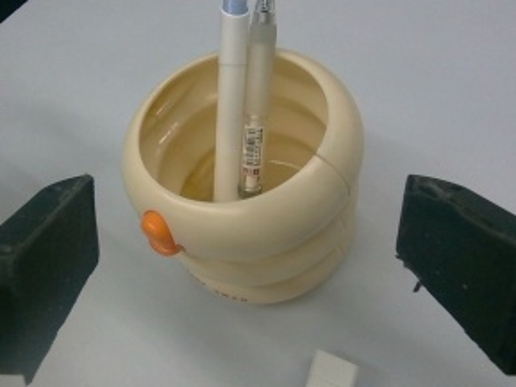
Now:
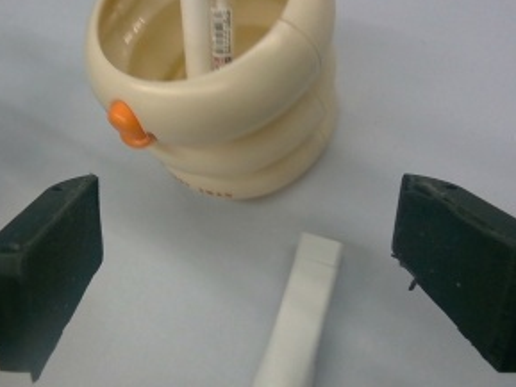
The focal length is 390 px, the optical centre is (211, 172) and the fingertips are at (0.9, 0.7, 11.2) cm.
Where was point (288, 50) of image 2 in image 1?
[320, 184]
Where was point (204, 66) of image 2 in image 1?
[232, 176]
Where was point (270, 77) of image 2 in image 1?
[302, 208]
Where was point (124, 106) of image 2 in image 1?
[158, 217]
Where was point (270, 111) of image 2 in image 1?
[298, 237]
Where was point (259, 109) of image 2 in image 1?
[288, 236]
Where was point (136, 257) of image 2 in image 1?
[144, 354]
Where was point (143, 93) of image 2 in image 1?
[176, 206]
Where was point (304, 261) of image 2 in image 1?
[318, 381]
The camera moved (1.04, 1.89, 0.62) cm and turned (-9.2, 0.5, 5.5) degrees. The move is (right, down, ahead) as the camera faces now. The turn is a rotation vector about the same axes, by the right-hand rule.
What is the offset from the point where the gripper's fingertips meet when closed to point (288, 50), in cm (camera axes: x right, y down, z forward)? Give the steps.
Match in image 1: (320, 184)
Lens distortion: small
With the camera's turn undone = (320, 184) rotated by (9.2, -0.5, -5.5) degrees = (315, 111)
Shift in y = 111 - 50 = 61 px
Pixels from centre = 111 - 172 = -61 px
Depth = (focal length * move down - pixels from centre * move ahead) / shift = (390 * 1.89 - (-61) * 0.62) / 61 = (737.1 - (-37.82)) / 61 = 774.92 / 61 = 12.7 cm
Right of the camera = (x - centre x) * depth / focal length = (288 - 211) * 12.7 / 390 = 2.5 cm
Down from the camera = (y - centre y) * depth / focal length = (50 - 172) * 12.7 / 390 = -4.0 cm
Offset = (right, down, depth) - fingertips = (2.5, -4.0, 12.7) - (0.9, 0.7, 11.2) = (1.6, -4.7, 1.5) cm
Would the fingertips close on that exact spot? no
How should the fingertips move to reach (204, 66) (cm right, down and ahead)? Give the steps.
Match in image 1: (232, 176)
Lens distortion: small
With the camera's turn undone = (232, 176) rotated by (9.2, -0.5, -5.5) degrees = (226, 111)
Shift in y = 111 - 66 = 45 px
Pixels from centre = 111 - 172 = -61 px
Depth = (focal length * move down - pixels from centre * move ahead) / shift = (390 * 1.89 - (-61) * 0.62) / 45 = (737.1 - (-37.82)) / 45 = 774.92 / 45 = 17.2 cm
Right of the camera = (x - centre x) * depth / focal length = (204 - 211) * 17.2 / 390 = -0.3 cm
Down from the camera = (y - centre y) * depth / focal length = (66 - 172) * 17.2 / 390 = -4.7 cm
Offset = (right, down, depth) - fingertips = (-0.3, -4.7, 17.2) - (0.9, 0.7, 11.2) = (-1.2, -5.4, 6.0) cm
Would the fingertips close on that exact spot? no
